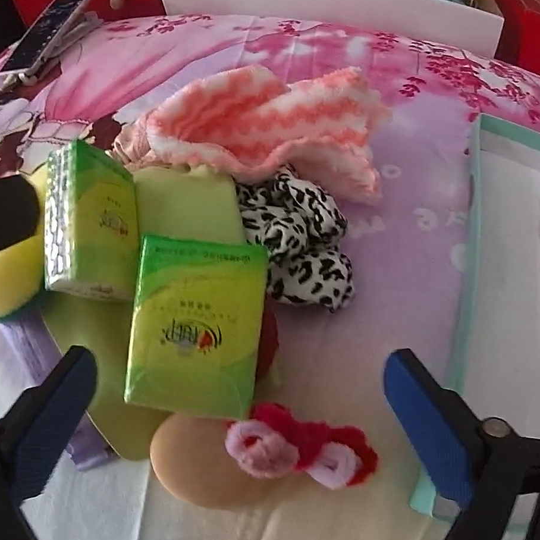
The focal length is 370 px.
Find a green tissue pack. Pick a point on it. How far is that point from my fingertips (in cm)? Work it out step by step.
Where the fingertips would meet: at (240, 345), depth: about 12.9 cm
Green tissue pack: at (199, 296), depth: about 12.5 cm
Ahead = object depth - fingertip depth = 12.5 - 12.9 = -0.4 cm
Right of the fingertips: about -1.4 cm
Down from the fingertips: about -1.9 cm
Distance = sqrt(ahead^2 + right^2 + down^2) = sqrt((-0.4)^2 + (-1.4)^2 + (-1.9)^2) = 2.4 cm
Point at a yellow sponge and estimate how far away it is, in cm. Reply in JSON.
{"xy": [0, 282], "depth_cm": 13.3}
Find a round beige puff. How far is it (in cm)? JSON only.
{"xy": [192, 465], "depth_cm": 12.7}
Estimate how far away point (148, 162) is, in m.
0.203
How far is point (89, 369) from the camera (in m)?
0.100
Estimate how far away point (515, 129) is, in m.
0.183
